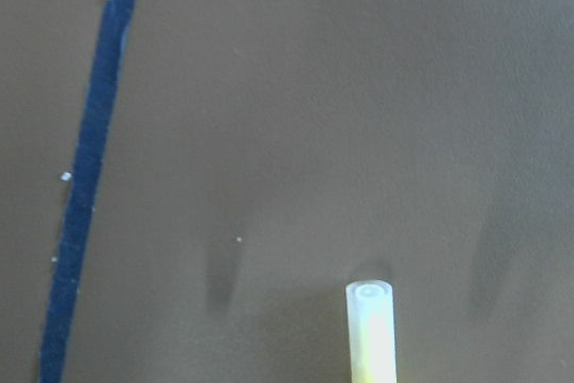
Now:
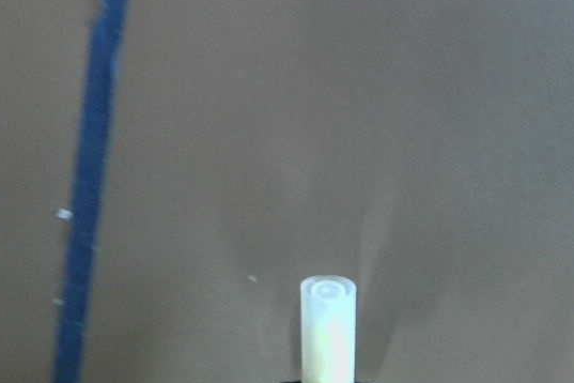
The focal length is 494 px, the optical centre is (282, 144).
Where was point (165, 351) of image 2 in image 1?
[154, 310]
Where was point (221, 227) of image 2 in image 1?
[212, 191]
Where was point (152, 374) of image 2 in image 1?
[141, 333]
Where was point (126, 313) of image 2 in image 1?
[119, 273]
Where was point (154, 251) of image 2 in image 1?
[148, 213]
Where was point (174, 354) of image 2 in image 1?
[163, 313]
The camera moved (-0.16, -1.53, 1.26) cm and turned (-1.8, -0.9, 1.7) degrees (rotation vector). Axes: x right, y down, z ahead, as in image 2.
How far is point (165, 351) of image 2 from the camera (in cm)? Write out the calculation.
Match in image 1: (154, 310)
Lens distortion: small
Corrected for the turn = (154, 310) rotated by (1.8, 0.9, -1.7) degrees = (168, 296)
Parallax in y = 296 - 351 = -55 px
Pixels from centre = 296 - 144 = 152 px
Depth = (focal length * move down - pixels from centre * move ahead) / parallax = (494 * (-1.53) - 152 * 1.26) / (-55) = (-755.82 - 191.52) / (-55) = -947.34 / (-55) = 17.2 cm
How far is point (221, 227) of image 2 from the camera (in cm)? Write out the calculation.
Match in image 1: (212, 191)
Lens distortion: small
Corrected for the turn = (212, 191) rotated by (1.8, 0.9, -1.7) degrees = (221, 177)
Parallax in y = 177 - 227 = -50 px
Pixels from centre = 177 - 144 = 33 px
Depth = (focal length * move down - pixels from centre * move ahead) / parallax = (494 * (-1.53) - 33 * 1.26) / (-50) = (-755.82 - 41.58) / (-50) = -797.4 / (-50) = 15.9 cm
